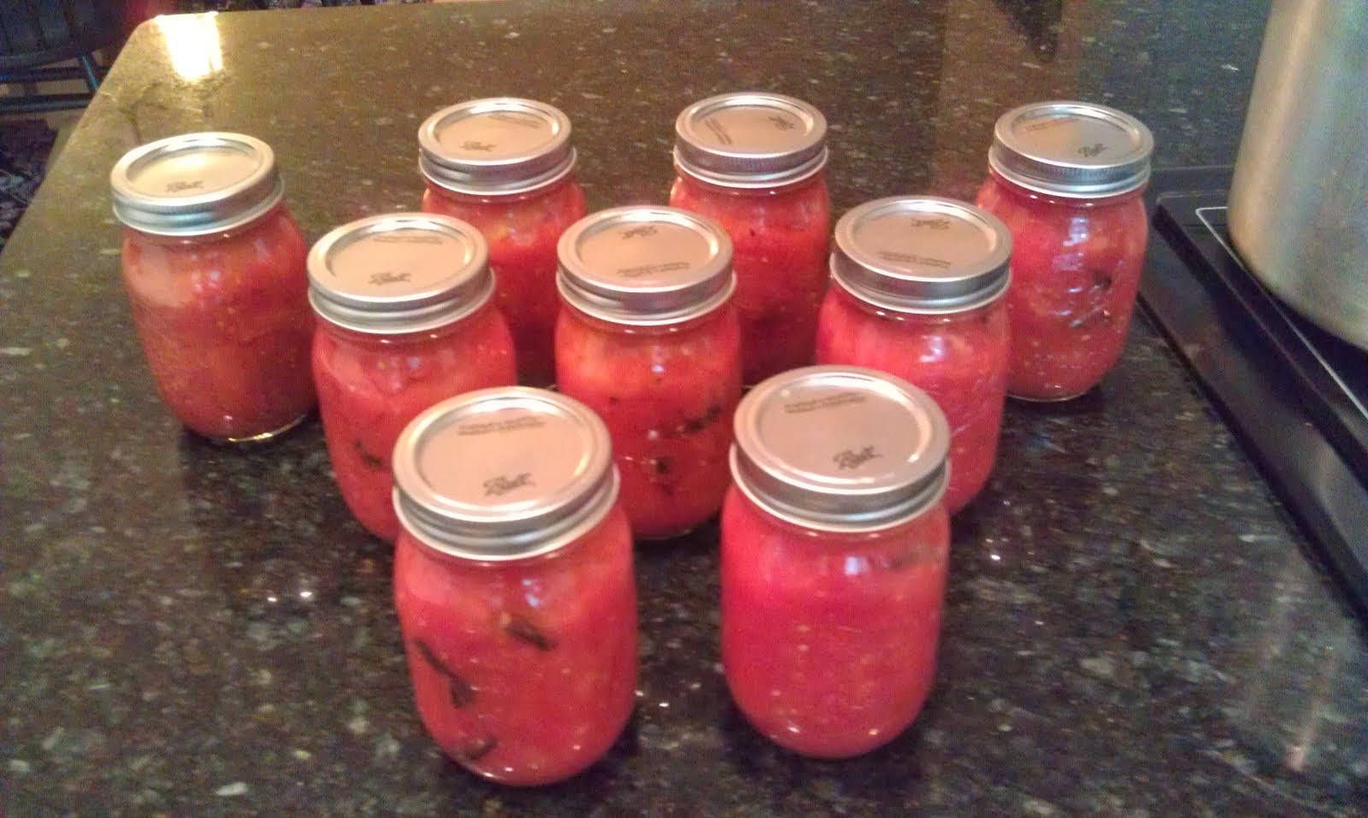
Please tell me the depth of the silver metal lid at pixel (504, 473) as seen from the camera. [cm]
around 57.5 cm
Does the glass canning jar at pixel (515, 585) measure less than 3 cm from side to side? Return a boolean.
false
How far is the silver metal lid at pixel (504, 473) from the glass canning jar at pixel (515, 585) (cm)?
around 3.7 cm
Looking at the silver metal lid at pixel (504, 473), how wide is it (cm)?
around 7.2 cm
